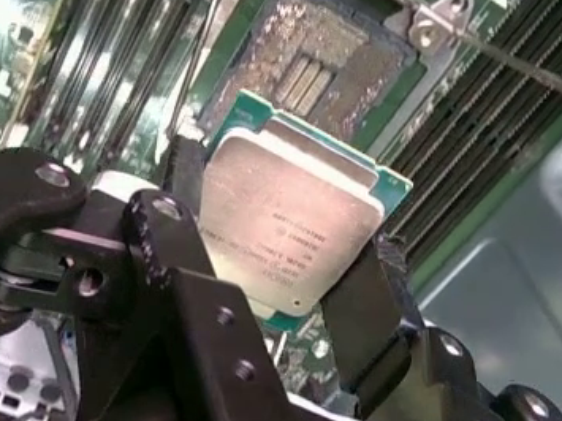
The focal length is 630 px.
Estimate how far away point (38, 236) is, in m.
0.099
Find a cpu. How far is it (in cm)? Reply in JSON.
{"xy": [287, 228], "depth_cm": 14.6}
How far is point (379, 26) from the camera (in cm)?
19.8
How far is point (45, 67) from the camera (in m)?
0.205
